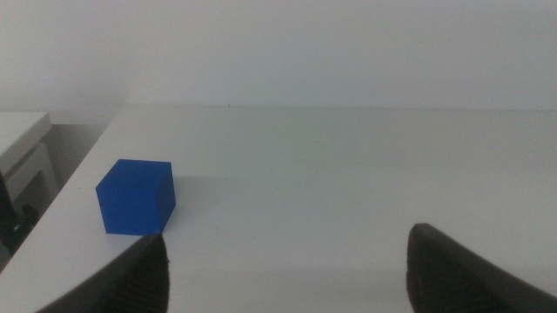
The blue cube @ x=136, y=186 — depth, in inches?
13.5 in.
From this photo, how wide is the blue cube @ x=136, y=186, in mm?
71 mm.
